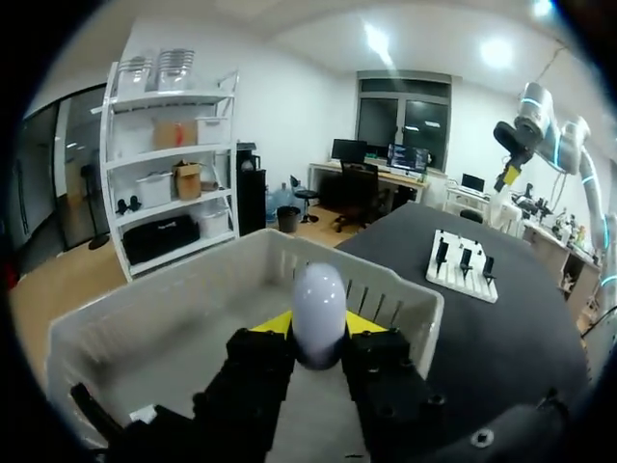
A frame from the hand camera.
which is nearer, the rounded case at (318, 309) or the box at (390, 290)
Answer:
the rounded case
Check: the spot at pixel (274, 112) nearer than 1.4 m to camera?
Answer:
nope
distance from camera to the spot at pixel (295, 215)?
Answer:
~2.24 m
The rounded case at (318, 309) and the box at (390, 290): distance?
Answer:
~0.14 m
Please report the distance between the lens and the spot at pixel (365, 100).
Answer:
~3.03 m
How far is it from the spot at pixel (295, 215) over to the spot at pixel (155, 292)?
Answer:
~2.10 m
